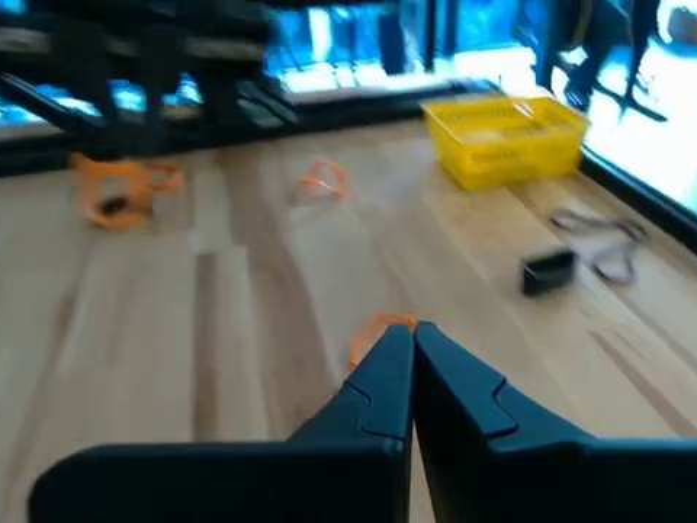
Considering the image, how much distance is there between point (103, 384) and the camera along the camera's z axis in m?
0.31

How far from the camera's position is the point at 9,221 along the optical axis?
18.70 inches

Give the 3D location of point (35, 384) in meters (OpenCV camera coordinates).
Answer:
(-0.202, 0.079, 0.312)

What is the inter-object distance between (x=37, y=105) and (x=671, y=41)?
4.63 m

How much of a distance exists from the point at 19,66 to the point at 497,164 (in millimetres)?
386

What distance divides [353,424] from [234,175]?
1.647ft

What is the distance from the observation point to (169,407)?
292 millimetres

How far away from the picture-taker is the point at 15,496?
0.833 feet

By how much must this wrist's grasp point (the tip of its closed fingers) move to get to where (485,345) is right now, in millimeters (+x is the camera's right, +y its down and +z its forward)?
(78, 38, 208)

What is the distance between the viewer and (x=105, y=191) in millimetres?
516

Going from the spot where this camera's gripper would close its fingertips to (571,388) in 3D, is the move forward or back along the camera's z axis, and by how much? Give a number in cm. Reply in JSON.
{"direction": "forward", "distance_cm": 17.6}

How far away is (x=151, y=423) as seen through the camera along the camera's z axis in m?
0.28

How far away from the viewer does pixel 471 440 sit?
61 millimetres

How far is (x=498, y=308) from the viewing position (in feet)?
1.12

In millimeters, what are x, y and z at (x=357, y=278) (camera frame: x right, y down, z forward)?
(8, 13, 379)

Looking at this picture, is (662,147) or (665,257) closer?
(665,257)

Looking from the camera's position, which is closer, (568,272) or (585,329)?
(585,329)

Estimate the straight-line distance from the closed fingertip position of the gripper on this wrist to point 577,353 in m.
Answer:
0.24

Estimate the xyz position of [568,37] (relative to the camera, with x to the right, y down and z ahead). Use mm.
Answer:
(1233, -1256, 2562)

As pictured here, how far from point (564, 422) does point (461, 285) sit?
309 mm

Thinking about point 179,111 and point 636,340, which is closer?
point 636,340

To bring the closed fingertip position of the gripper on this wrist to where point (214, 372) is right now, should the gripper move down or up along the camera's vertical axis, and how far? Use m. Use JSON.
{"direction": "down", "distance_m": 0.054}

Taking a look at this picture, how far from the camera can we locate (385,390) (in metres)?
0.07

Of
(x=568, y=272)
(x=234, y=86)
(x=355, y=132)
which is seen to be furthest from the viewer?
(x=355, y=132)

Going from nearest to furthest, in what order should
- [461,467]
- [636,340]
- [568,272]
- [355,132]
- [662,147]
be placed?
[461,467] → [636,340] → [568,272] → [355,132] → [662,147]

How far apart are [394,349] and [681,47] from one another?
15.646 ft

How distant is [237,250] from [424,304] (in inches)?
6.81
